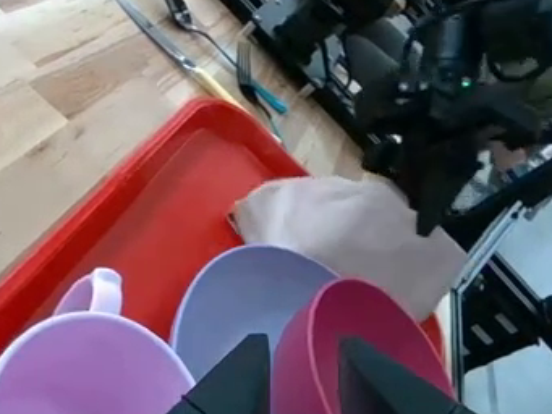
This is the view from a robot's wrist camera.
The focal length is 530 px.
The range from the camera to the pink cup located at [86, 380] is 0.237 m.
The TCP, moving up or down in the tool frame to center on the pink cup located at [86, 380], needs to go 0.072 m down.
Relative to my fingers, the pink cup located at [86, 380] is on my left.
